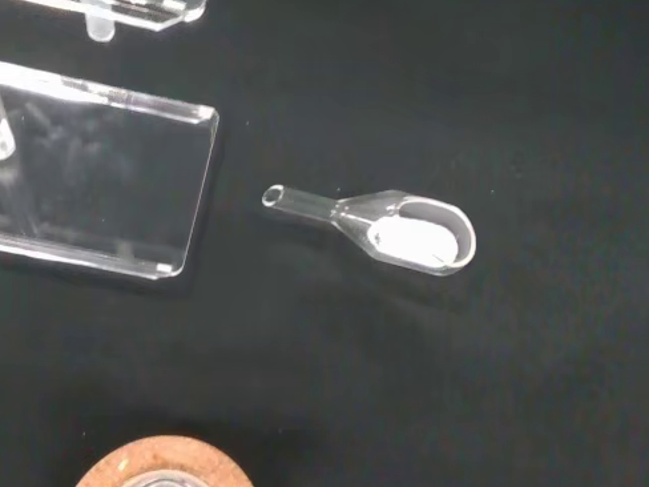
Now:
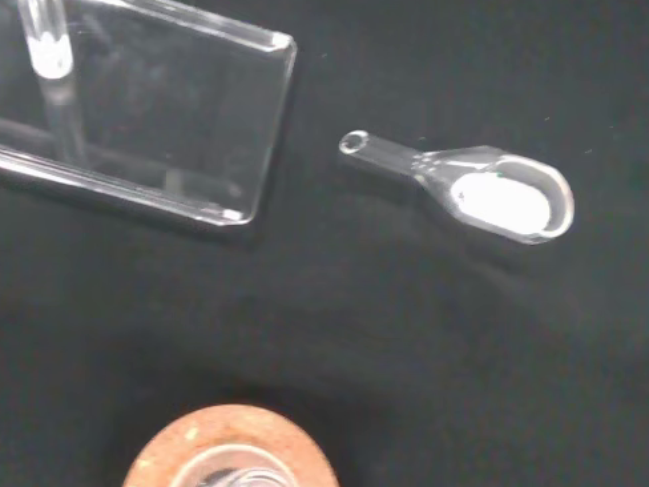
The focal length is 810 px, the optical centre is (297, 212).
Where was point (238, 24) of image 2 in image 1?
[166, 101]
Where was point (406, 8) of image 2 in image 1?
[318, 77]
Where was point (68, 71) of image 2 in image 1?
[11, 152]
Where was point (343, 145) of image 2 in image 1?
[264, 199]
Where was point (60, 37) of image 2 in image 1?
[0, 123]
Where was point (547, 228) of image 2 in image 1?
[455, 261]
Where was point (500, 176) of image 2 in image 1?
[410, 217]
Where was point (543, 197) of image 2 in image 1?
[450, 234]
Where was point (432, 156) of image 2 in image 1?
[344, 202]
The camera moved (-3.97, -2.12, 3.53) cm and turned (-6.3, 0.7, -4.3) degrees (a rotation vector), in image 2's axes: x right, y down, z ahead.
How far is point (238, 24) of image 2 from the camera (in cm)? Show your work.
Same point in image 1: (166, 101)
Lens distortion: small
With the camera's turn undone = (166, 101) rotated by (6.3, -0.7, 4.3) degrees = (165, -2)
Parallax in x = 165 - 238 = -73 px
Pixels from centre = 165 - 297 = -132 px
Depth = (focal length · move right - pixels from centre · move ahead) / parallax = (810 · (-3.97) - (-132) · 3.53) / (-73) = (-3215.7 - (-465.96)) / (-73) = -2749.74 / (-73) = 37.7 cm
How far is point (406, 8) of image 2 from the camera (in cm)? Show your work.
Same point in image 1: (318, 77)
Lens distortion: small
With the camera's turn undone = (318, 77) rotated by (6.3, -0.7, 4.3) degrees = (322, -15)
Parallax in x = 322 - 406 = -84 px
Pixels from centre = 322 - 297 = 25 px
Depth = (focal length · move right - pixels from centre · move ahead) / parallax = (810 · (-3.97) - 25 · 3.53) / (-84) = (-3215.7 - 88.25) / (-84) = -3303.95 / (-84) = 39.3 cm
